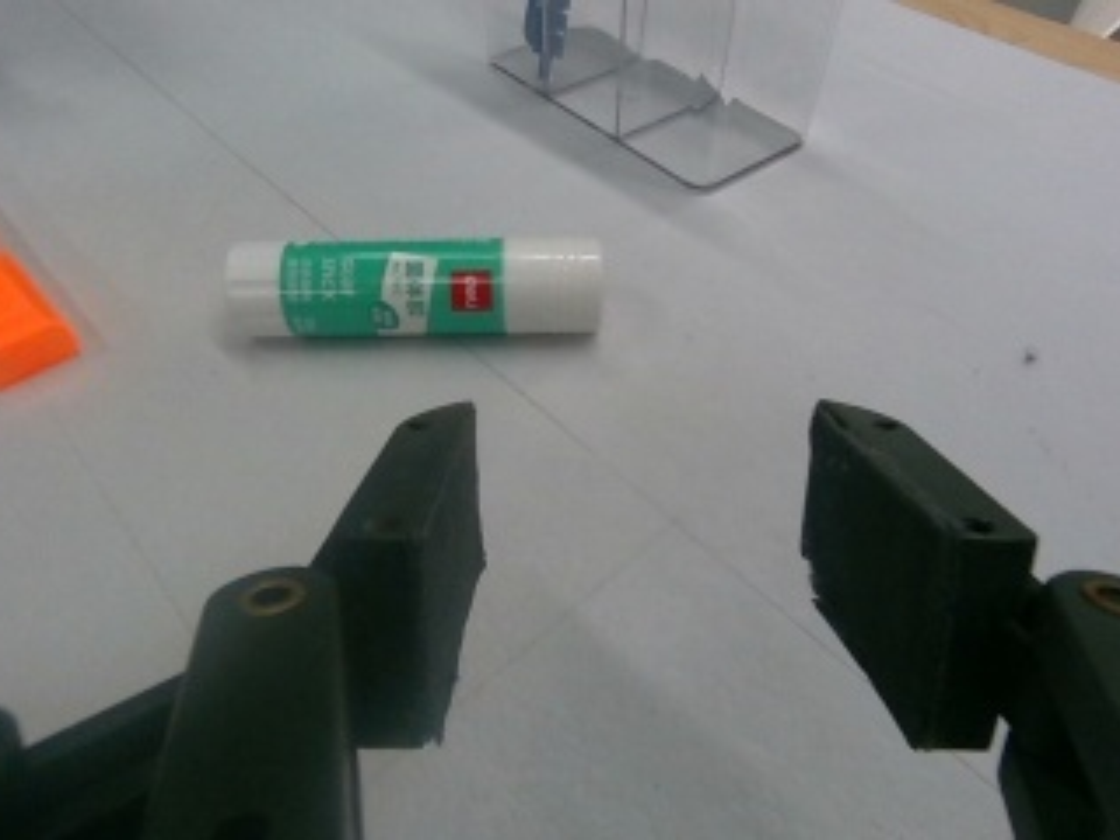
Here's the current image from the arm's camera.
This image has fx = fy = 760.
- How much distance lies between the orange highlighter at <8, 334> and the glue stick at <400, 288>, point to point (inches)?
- Just about 3.9 in.
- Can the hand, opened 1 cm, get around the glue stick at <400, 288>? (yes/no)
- No
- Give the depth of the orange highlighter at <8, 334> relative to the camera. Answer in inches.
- The camera is 7.5 in from the orange highlighter at <8, 334>.
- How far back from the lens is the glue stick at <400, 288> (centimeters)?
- Maybe 19.3 cm.
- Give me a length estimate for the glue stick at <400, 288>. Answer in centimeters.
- It comes to about 9.4 cm.
